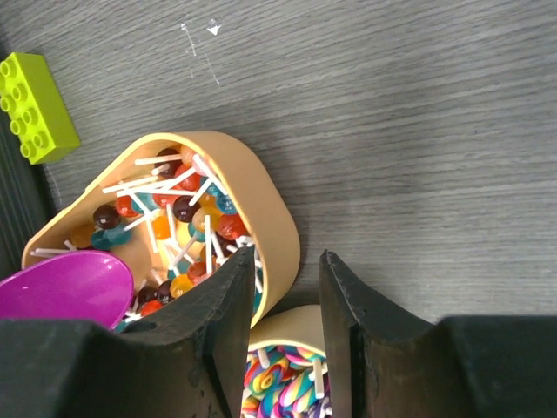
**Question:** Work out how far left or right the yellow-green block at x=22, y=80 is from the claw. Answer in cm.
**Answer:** Around 16.7 centimeters left.

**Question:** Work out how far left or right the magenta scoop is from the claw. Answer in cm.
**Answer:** Around 11.8 centimeters left.

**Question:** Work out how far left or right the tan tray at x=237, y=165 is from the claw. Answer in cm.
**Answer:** Around 2.1 centimeters left.

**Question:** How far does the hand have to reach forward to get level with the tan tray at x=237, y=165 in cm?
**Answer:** 3.8 centimeters more.

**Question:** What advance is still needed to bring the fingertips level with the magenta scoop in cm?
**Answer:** I'd say 2.1 centimeters.

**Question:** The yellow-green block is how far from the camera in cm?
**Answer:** About 23.4 centimeters.

